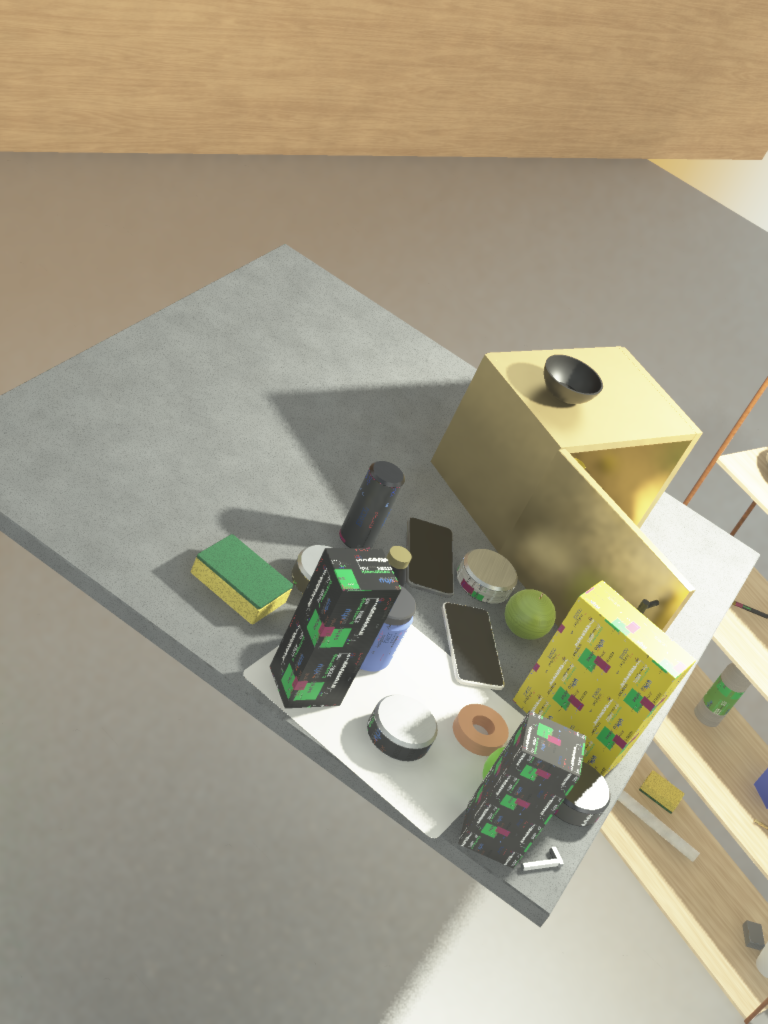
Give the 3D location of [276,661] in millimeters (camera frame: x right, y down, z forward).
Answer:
(-135, 188, 1776)

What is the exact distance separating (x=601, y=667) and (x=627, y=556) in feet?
0.657

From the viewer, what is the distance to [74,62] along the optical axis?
4.142 m

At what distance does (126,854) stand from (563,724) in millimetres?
1077

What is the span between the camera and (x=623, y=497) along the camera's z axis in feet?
7.587

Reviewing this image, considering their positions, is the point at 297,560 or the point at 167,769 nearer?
the point at 297,560

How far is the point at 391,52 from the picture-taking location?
480.6cm

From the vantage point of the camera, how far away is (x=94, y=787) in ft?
8.802

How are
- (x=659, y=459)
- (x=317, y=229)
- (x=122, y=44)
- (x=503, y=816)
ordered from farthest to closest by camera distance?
(x=317, y=229)
(x=122, y=44)
(x=659, y=459)
(x=503, y=816)

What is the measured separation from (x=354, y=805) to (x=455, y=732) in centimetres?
111.2

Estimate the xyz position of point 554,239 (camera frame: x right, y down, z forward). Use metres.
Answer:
(0.620, -0.992, 5.149)

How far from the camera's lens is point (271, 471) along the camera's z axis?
2.086 metres

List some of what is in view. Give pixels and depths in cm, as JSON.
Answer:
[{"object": "phone", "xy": [472, 646], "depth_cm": 195.0}, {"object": "box", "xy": [523, 789], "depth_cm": 161.7}]

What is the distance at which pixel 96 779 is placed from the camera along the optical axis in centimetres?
269.8

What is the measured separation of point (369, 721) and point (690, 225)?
14.301 ft

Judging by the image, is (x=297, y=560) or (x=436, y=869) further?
(x=436, y=869)

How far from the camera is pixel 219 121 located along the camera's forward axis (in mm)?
4604

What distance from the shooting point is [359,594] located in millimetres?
1637
